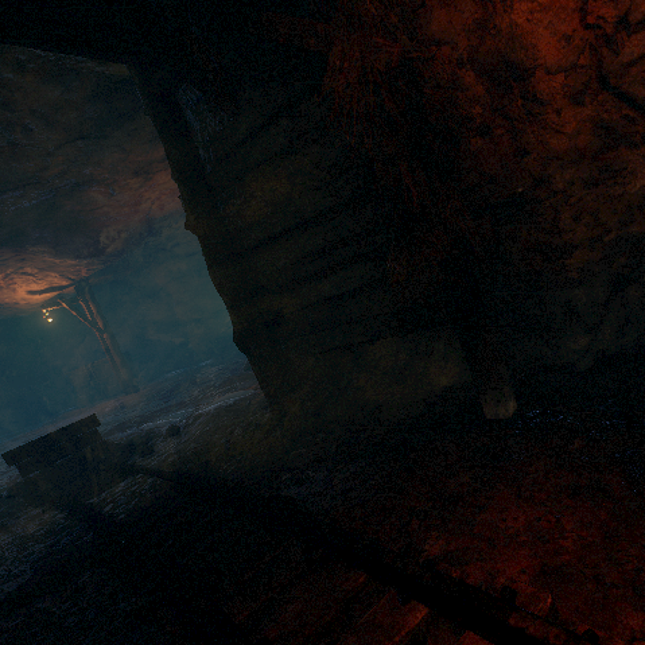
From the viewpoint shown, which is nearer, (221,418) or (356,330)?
(356,330)

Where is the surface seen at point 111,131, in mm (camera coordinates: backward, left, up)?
(-7660, 3363, 3040)

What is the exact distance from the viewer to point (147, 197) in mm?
11488

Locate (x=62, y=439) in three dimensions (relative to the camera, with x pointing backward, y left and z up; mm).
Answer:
(-6453, 3680, -1716)

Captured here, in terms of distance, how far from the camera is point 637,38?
273 cm

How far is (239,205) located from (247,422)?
2823mm

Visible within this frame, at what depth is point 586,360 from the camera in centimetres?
359

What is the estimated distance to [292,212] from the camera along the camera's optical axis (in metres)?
4.51

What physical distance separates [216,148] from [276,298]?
1695mm

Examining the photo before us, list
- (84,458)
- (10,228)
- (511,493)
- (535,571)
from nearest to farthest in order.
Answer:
1. (535,571)
2. (511,493)
3. (84,458)
4. (10,228)

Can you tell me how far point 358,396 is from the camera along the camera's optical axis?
485cm

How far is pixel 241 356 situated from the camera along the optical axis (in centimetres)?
1716

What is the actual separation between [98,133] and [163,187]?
3.63 meters

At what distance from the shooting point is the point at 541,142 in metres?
3.14

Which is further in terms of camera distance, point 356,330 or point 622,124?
point 356,330

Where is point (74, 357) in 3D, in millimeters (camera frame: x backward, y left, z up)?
(-24443, 13095, -2033)

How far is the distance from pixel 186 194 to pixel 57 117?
133 inches

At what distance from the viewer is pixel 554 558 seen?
5.85ft

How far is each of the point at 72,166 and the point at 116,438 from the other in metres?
4.89

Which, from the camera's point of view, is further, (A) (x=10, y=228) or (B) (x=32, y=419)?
(B) (x=32, y=419)

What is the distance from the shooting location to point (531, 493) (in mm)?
2186

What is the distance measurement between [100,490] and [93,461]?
190cm

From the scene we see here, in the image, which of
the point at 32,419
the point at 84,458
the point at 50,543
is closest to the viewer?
the point at 50,543
